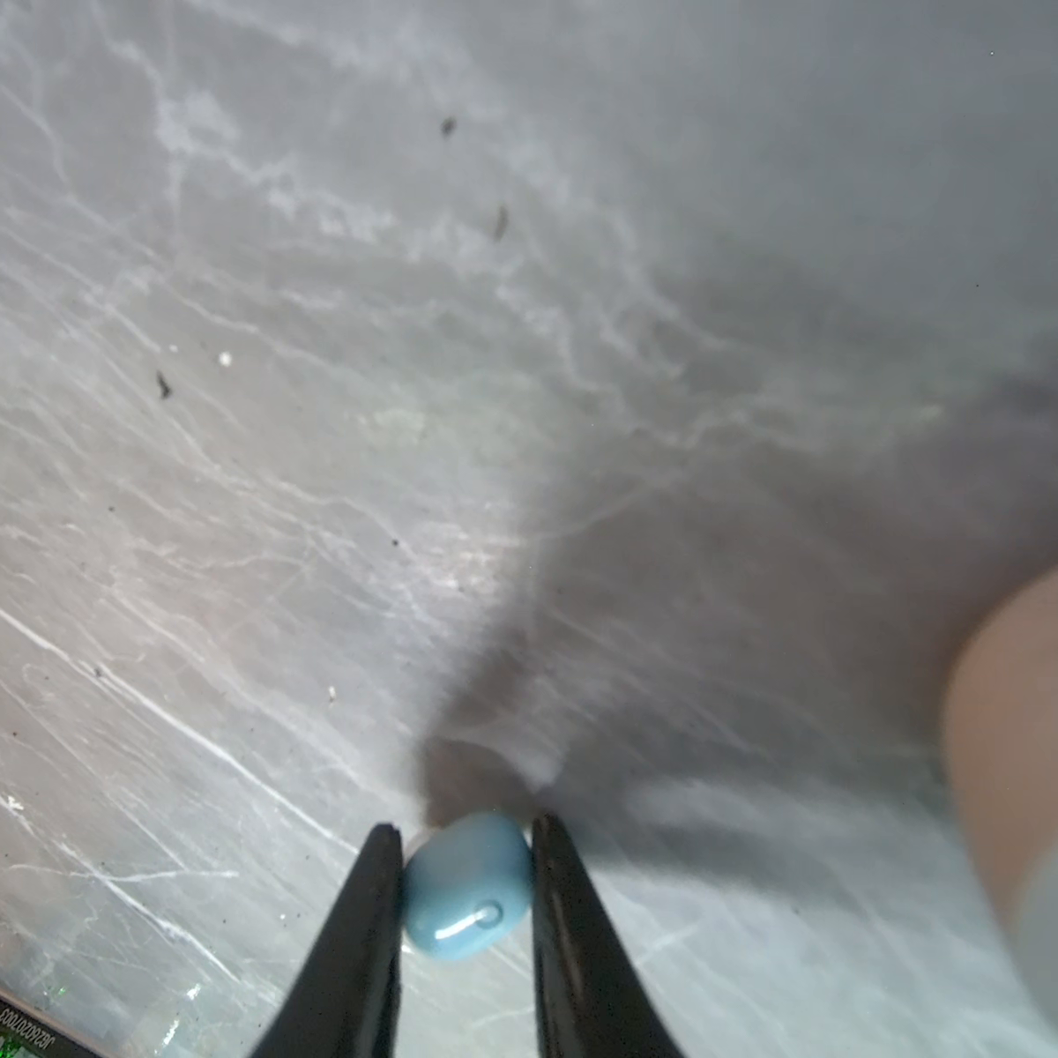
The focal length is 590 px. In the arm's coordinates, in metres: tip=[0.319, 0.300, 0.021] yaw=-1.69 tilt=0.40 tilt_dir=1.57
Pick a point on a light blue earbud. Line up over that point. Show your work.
Light blue earbud: at (470, 884)
Spot straight below the gripper: (460, 849)
Gap right in the image ≈ 0.004 m
Gap up in the image ≈ 0.005 m, after correcting for the viewing angle (in raw pixels, the point is below the landing spot)
Image right, in the arm's axes = (cos(yaw), sin(yaw)) = (cos(-1.69), sin(-1.69)) = (-0.119, -0.993)
Image up, in the arm's axes = (-sin(yaw), cos(yaw)) = (0.993, -0.119)
Move = gap right × image right + gap up × image up = 0.004 × (-0.119, -0.993) + 0.005 × (0.993, -0.119) = (0.004, -0.005) m
Target = tip + move = (0.319, 0.300) + (0.004, -0.005) = (0.323, 0.295) m
Distance to move = √(0.004² + (-0.005)²) = 0.006 m
Already lined up (within 0.02 m)? 0.006 < 0.02, so yes
